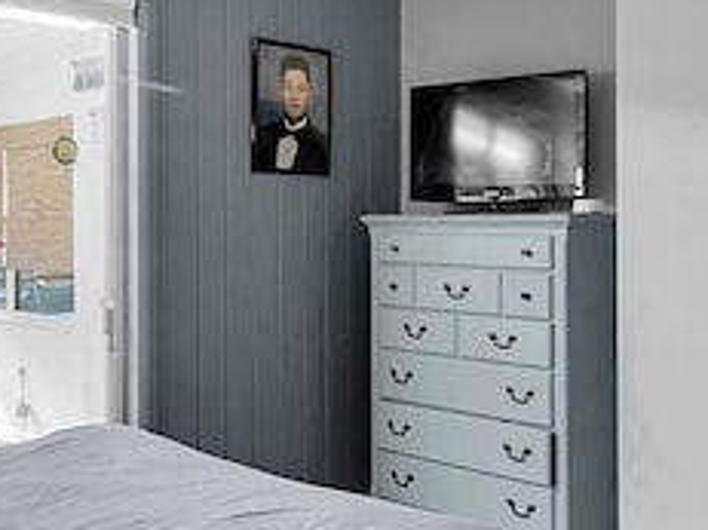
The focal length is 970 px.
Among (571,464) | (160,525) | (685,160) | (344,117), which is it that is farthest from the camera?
(344,117)

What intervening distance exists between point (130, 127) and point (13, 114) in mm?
411

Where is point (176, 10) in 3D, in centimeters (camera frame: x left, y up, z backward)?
(67, 95, -359)

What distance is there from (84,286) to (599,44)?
2.20m

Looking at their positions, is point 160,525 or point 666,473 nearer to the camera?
point 160,525

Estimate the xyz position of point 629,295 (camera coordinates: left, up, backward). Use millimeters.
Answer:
(-816, -87, -2891)

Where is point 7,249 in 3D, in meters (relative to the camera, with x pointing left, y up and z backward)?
(1.24, 0.06, -3.48)

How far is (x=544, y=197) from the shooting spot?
3.82 metres

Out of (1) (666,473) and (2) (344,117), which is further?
(2) (344,117)

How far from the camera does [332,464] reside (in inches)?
166

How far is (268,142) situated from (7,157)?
3.32 ft

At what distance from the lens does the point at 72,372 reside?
3584 millimetres

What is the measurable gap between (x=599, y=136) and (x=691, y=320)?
50.1 inches

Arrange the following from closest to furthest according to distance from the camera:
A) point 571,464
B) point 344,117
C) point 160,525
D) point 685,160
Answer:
point 160,525 < point 685,160 < point 571,464 < point 344,117

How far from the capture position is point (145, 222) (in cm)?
349

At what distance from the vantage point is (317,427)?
415 centimetres

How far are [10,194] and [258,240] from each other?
0.97m

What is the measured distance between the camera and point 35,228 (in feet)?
11.6

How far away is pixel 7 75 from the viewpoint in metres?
3.42

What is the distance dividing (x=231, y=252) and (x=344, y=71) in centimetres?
103

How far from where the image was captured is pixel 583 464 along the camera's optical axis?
347cm

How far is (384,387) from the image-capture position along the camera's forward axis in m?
3.97

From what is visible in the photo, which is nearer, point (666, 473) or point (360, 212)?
point (666, 473)
